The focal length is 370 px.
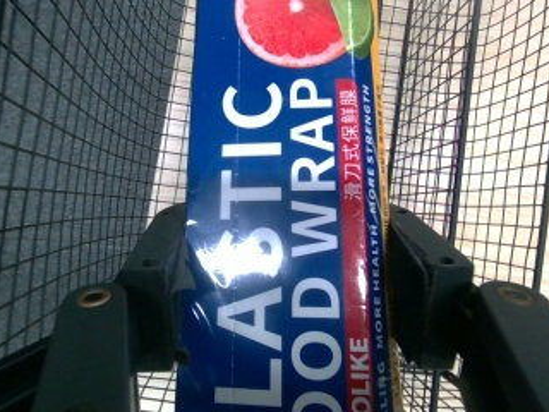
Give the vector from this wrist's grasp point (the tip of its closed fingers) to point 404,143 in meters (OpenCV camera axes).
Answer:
(0.112, -0.062, 0.225)

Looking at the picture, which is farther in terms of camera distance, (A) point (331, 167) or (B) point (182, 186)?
(B) point (182, 186)

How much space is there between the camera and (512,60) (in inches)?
13.81

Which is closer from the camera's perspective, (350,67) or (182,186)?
(350,67)

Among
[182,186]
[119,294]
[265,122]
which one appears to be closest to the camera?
[119,294]

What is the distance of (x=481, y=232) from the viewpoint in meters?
0.35

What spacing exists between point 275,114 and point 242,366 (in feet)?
0.19

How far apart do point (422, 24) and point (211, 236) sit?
13.30 inches

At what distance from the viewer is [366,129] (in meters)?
0.09

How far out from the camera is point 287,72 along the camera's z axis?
3.50 inches

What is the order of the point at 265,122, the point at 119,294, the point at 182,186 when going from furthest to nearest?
the point at 182,186 > the point at 265,122 > the point at 119,294

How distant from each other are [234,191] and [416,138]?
11.54 inches

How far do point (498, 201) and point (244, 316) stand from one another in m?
0.34

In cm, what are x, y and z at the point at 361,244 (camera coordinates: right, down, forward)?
(1.8, 0.8, 8.2)

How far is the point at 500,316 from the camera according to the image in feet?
0.21

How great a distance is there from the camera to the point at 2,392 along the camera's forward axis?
59mm

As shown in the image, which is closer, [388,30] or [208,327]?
[208,327]

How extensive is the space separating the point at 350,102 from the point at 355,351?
2.17 inches

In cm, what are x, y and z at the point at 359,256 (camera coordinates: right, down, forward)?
(1.8, 1.1, 8.2)

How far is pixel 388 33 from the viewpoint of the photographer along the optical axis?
33.5 cm

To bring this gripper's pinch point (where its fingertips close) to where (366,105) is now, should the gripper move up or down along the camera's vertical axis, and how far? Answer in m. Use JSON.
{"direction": "up", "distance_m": 0.030}

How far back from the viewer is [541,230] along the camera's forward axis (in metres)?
0.23

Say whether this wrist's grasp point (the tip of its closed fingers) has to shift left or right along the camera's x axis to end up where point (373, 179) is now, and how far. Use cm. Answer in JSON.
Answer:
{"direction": "right", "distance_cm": 2.1}

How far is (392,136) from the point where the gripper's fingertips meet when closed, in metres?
0.25

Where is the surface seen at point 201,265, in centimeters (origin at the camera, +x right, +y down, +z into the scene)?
(-1.7, 1.3, 8.3)

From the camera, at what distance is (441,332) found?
0.252ft

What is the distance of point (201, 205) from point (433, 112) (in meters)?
0.31
